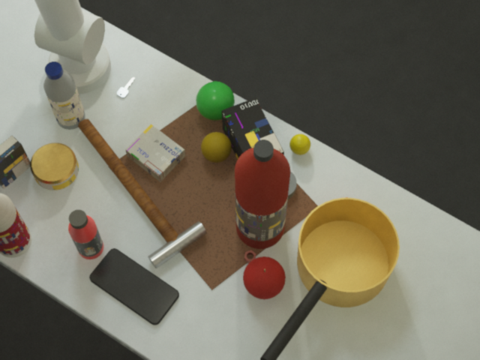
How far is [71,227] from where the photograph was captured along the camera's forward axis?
1483 millimetres

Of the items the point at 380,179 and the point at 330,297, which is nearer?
the point at 330,297

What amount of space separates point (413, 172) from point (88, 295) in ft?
4.244

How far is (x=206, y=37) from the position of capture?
9.092 feet

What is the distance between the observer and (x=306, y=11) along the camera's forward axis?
281.0cm

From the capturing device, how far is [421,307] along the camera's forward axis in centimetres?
154.2

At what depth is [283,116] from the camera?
8.696 ft

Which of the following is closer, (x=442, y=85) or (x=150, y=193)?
(x=150, y=193)

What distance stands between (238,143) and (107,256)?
30.9cm

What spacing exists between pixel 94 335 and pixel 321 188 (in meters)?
0.995

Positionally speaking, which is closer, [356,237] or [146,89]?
[356,237]

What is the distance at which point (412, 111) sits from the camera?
265.6 cm

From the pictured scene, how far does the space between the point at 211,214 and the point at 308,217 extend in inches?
7.85

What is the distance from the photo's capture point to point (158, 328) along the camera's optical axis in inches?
60.17

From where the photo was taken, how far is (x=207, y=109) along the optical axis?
1646mm

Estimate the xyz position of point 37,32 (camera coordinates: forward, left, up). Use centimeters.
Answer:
(160.7, 36.6, 26.7)

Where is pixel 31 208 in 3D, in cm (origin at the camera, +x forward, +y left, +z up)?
(162.5, 38.1, -5.2)
